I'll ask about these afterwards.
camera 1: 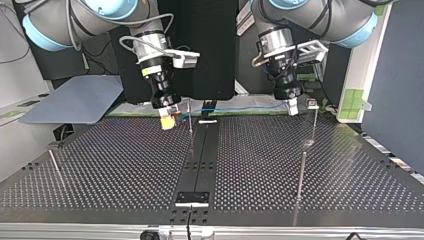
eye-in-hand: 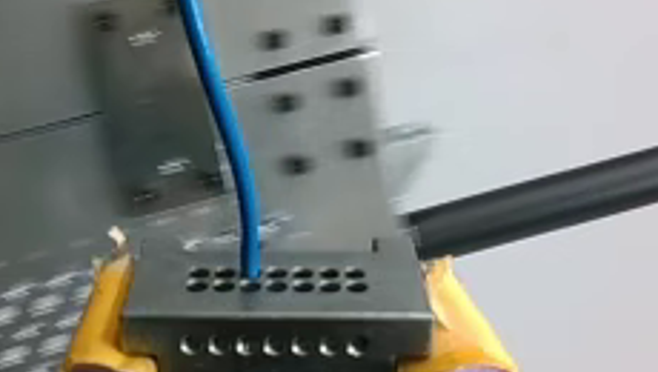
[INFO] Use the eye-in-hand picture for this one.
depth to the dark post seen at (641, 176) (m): 0.478
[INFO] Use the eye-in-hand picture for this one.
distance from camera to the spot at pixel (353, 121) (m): 0.410
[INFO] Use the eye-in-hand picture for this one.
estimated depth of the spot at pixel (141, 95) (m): 0.384
